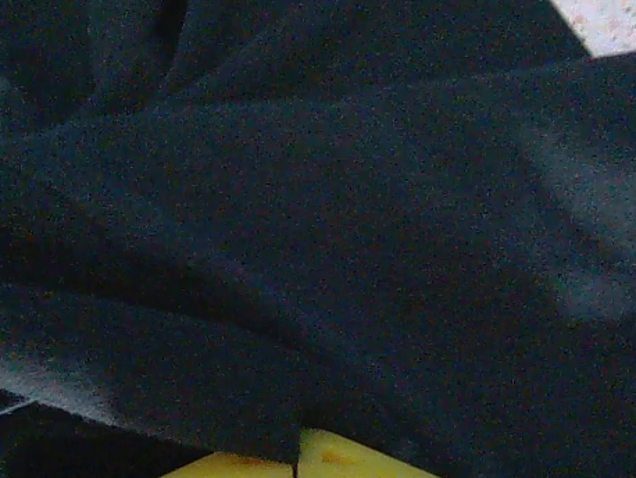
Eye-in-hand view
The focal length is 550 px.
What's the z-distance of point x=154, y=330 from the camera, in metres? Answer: Roughly 0.085 m.
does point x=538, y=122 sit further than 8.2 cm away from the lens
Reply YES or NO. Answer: YES
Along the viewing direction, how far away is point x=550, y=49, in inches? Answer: About 9.0 in from the camera.
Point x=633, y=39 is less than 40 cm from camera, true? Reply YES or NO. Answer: YES
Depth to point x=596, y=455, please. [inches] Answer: Maybe 5.9 in.
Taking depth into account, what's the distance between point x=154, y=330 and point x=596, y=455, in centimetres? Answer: 13.0 cm
